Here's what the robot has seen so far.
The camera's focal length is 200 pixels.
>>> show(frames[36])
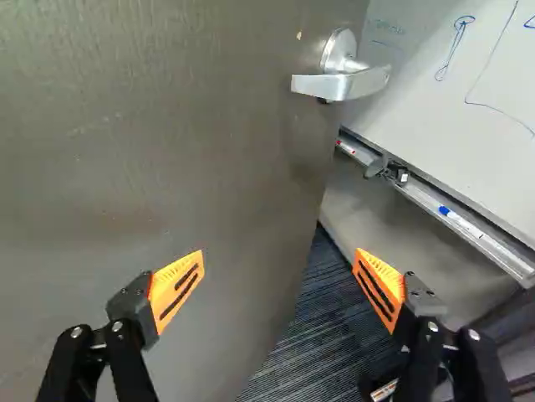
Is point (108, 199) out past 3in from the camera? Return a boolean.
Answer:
true
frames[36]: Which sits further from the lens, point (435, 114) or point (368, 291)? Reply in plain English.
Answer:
The farther one is point (435, 114).
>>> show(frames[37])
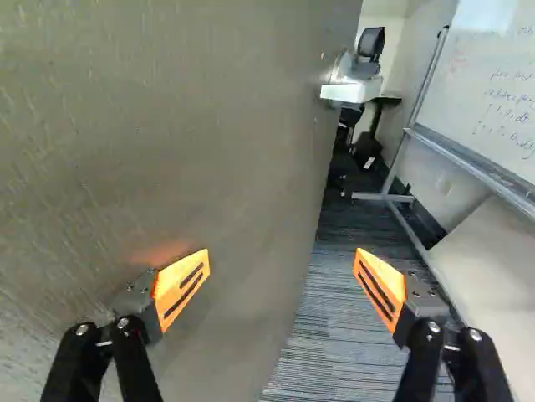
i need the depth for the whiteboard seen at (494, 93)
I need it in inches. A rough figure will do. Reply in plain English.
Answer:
Close to 32in.
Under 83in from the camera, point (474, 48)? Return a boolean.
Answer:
true
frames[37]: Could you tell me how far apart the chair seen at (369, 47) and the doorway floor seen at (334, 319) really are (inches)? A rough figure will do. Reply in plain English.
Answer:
Best guess: 73in.
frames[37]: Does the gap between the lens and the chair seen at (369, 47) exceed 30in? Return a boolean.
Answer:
true
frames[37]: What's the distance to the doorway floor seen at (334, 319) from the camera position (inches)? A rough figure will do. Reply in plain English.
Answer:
Roughly 39in from the viewpoint.
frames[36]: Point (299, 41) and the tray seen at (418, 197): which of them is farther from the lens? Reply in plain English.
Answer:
The more distant is the tray seen at (418, 197).
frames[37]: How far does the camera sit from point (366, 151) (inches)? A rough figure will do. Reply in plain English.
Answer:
95in from the camera.
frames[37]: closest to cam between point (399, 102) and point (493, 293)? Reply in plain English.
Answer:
Point (493, 293) is nearer the lens.
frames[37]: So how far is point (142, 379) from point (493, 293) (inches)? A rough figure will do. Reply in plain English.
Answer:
Around 54in, point to point.
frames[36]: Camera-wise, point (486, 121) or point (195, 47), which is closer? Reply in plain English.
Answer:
Closer: point (195, 47)
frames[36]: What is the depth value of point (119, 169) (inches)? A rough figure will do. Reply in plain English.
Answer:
Approximately 5in.
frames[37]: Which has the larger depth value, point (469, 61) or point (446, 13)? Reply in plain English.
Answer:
Point (446, 13) sits farther back.
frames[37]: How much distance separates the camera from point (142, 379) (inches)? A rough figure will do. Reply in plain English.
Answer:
I'd estimate 3in.
